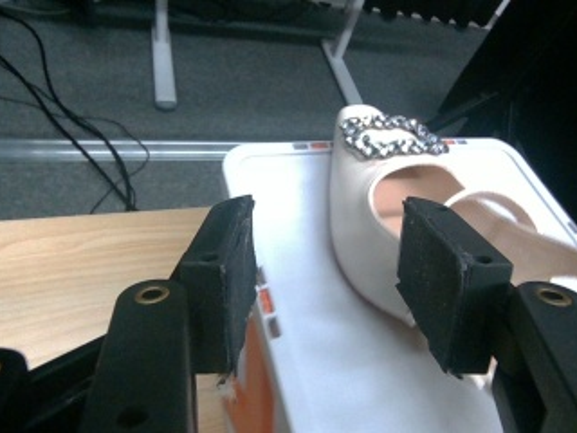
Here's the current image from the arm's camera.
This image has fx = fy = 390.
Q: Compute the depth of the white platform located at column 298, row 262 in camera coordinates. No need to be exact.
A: 202 mm
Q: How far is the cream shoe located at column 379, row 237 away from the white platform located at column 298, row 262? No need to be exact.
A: 45 mm
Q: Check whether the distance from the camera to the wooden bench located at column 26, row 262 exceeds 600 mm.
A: nope
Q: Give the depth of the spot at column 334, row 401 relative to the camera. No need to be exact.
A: 167 mm
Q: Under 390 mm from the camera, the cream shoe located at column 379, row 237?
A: yep
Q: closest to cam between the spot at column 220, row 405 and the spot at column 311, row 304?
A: the spot at column 311, row 304
